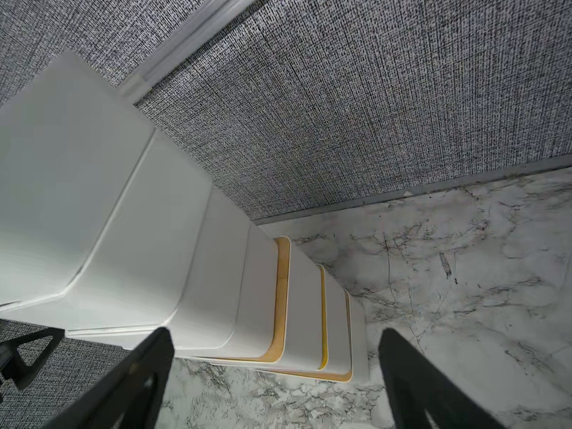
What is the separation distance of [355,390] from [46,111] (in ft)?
1.699

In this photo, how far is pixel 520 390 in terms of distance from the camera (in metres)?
0.338

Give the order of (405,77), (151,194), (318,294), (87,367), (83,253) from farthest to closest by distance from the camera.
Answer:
(87,367)
(405,77)
(318,294)
(151,194)
(83,253)

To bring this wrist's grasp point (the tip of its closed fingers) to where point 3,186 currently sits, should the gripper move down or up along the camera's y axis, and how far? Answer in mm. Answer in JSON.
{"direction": "up", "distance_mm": 59}

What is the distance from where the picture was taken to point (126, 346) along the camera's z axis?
26.0 centimetres

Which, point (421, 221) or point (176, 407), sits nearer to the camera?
point (421, 221)

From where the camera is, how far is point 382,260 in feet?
1.681

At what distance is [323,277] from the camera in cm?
35.1

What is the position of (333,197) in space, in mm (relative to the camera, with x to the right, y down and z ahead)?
(118, -41, 614)

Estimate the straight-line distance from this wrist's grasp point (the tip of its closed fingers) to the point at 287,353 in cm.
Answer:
16.1

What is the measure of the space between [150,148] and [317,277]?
0.257 meters

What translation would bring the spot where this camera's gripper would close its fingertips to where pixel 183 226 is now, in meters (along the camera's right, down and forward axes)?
(-0.071, -0.040, 0.074)

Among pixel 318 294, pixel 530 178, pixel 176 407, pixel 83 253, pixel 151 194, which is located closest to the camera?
pixel 83 253

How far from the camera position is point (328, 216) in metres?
0.641

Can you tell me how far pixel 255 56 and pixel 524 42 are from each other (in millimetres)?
346

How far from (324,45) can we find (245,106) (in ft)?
0.570

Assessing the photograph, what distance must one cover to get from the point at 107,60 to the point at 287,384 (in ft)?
2.212

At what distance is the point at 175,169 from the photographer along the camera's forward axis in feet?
0.568

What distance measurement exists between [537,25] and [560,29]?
25 mm

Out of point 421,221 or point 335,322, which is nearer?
point 335,322

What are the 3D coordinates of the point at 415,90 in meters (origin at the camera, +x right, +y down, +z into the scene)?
(0.196, -0.176, 0.368)

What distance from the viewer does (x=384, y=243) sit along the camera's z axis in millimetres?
528

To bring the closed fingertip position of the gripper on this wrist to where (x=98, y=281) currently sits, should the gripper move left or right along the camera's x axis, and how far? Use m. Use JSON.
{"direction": "left", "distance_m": 0.094}

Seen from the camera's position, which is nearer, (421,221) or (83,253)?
(83,253)

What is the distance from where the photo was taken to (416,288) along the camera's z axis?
456mm

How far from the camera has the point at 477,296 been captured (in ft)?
1.331

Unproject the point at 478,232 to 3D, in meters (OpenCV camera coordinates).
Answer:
(0.346, 0.030, 0.447)
